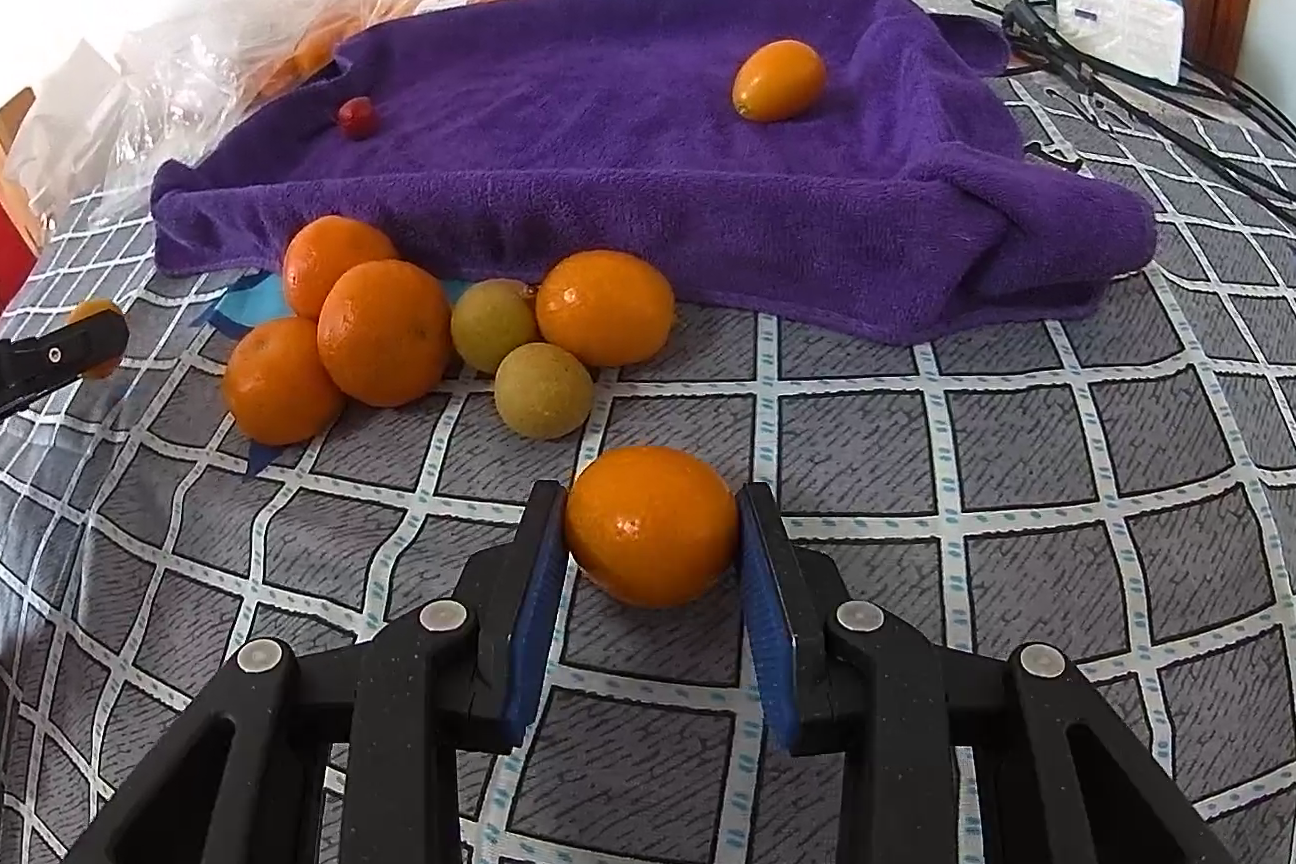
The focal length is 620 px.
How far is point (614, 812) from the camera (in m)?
0.09
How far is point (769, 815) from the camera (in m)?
0.08
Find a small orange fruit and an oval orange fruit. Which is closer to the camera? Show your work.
Small orange fruit: at (652, 521), depth ≈ 10.0 cm
Oval orange fruit: at (602, 305), depth ≈ 15.3 cm
Compare the depths: 10.0 < 15.3
Closer: small orange fruit
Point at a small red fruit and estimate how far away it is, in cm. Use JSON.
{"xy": [358, 120], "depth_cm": 28.1}
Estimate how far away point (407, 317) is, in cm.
15.4
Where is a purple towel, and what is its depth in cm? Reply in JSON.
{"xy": [547, 129], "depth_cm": 25.8}
